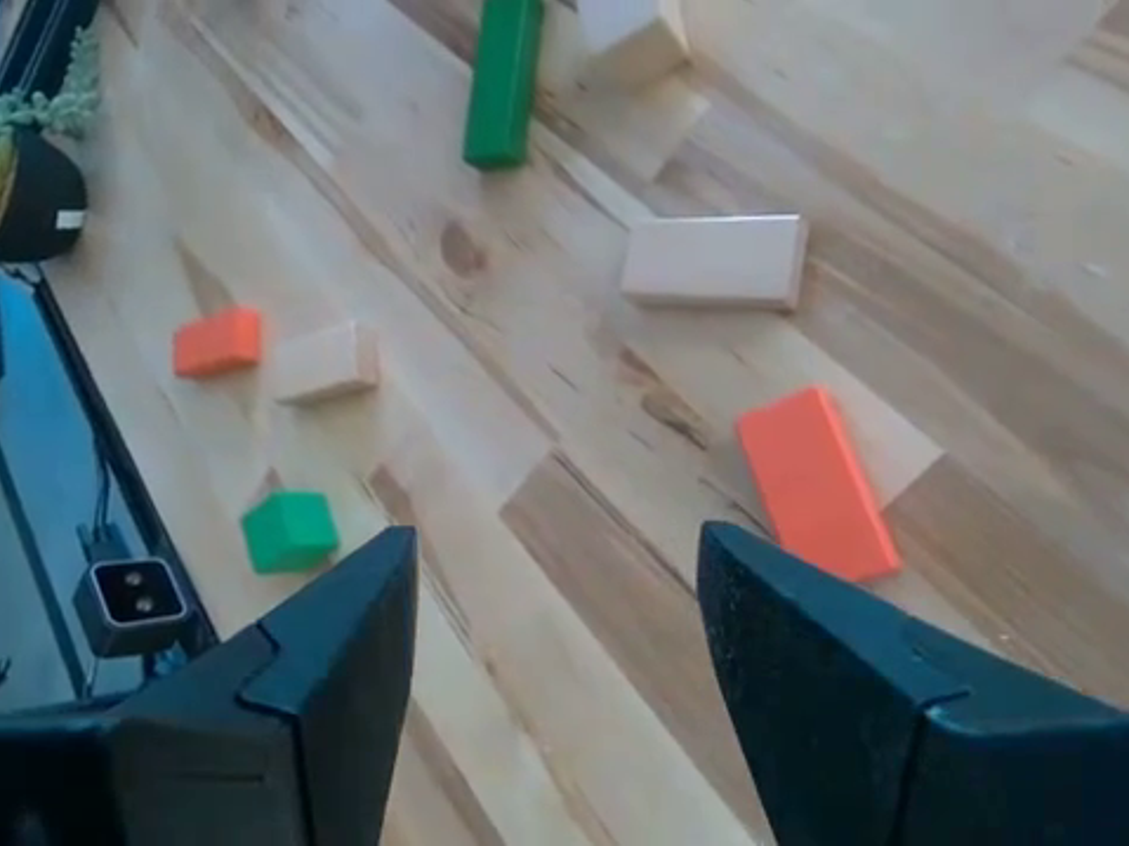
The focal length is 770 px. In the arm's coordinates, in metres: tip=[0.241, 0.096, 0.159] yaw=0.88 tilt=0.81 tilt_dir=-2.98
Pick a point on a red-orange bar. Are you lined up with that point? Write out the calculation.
Red-orange bar: pixel (821, 479)
Going straight down, the gripper lands at: (847, 544)
Error right in the picture ~ -0.007 m
Error up in the picture ~ 0.021 m
Picture right, in the arm's axes = (cos(yaw), sin(yaw)) = (cos(0.88), sin(0.88)) = (0.637, 0.771)
Picture up, in the arm's axes = (-sin(yaw), cos(yaw)) = (-0.771, 0.637)
Move = error right * picture right + error up * picture up = -0.007 * (0.637, 0.771) + 0.021 * (-0.771, 0.637) = (-0.021, 0.008) m
New position = tip + move = (0.241, 0.096) + (-0.021, 0.008) = (0.220, 0.104) m
Length of the move = sqrt((-0.021)**2 + 0.008**2) = 0.022 m
Lined up (within 0.02 m)? 0.022 >= 0.02, so no
